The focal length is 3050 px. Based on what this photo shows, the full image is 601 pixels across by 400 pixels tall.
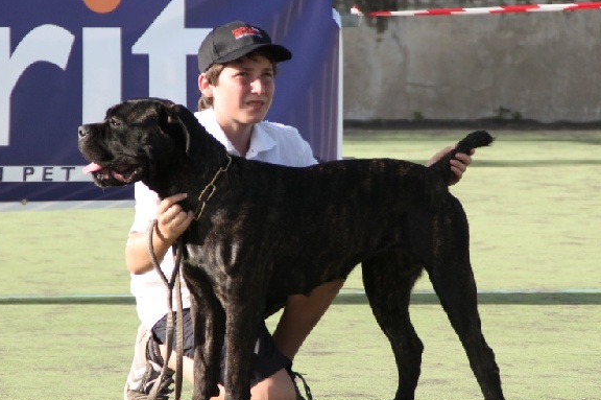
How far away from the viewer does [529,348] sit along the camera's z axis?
13198 millimetres

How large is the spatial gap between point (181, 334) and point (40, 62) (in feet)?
16.4

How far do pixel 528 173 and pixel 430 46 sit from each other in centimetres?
1179

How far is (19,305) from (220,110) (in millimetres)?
4379

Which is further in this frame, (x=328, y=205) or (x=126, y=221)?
(x=126, y=221)

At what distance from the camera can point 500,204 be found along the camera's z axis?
76.3 feet

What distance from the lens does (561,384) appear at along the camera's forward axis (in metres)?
11.8

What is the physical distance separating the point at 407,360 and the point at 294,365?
1.76 metres

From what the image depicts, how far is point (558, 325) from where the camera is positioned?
14222mm

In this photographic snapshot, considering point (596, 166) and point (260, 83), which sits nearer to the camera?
point (260, 83)

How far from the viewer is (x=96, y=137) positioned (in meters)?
9.64

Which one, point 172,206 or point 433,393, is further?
point 433,393

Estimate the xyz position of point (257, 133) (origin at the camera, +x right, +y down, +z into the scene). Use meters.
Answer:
(-0.16, -0.25, 11.30)

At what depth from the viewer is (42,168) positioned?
1547 centimetres

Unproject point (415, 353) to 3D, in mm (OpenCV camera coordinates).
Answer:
(413, 549, 10910)

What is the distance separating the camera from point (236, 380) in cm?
997

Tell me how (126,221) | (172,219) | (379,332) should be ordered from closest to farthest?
(172,219), (379,332), (126,221)

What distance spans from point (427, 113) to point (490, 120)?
2.71 ft

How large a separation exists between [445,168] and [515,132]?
2669cm

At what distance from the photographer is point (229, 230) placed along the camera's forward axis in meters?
9.81

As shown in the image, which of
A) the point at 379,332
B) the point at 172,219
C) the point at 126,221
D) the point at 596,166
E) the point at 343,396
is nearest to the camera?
the point at 172,219

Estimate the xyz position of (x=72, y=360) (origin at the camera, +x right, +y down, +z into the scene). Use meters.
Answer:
(-0.94, 0.67, 12.62)

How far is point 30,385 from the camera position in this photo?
38.1 feet
